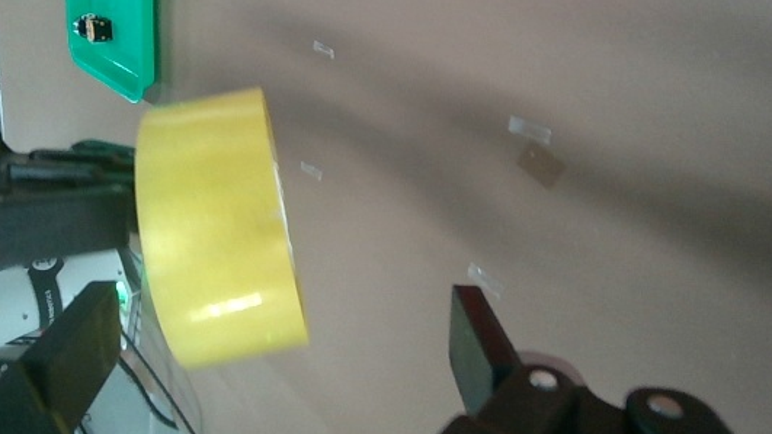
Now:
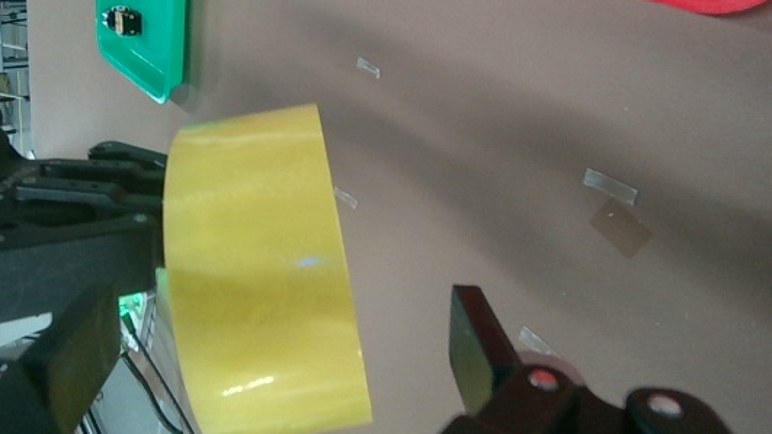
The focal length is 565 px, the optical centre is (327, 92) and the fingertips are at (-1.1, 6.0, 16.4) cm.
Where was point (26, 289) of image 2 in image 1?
[21, 241]
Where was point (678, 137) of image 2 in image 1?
[577, 81]
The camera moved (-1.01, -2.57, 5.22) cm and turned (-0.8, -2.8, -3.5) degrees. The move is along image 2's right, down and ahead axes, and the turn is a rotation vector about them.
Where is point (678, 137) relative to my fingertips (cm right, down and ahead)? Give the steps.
Match in image 1: (577, 81)
Lens distortion: small
With the camera's turn undone = (577, 81) rotated by (0.8, 2.8, 3.5) degrees = (611, 89)
Disparity in x = 611 - 678 = -67 px
Pixels from centre = 611 - 327 = 284 px
Depth = (focal length * move right - pixels from centre * move ahead) / disparity = (565 * (-1.01) - 284 * 5.22) / (-67) = (-570.65 - 1482.48) / (-67) = -2053.13 / (-67) = 30.6 cm
Right of the camera ≈ 19.2 cm
Down from the camera ≈ 2.5 cm
From the fingertips = (right, down, depth) - fingertips = (19.2, 2.5, 30.6) - (-1.1, 6.0, 16.4) = (20.3, -3.5, 14.2) cm
Between the fingers? no
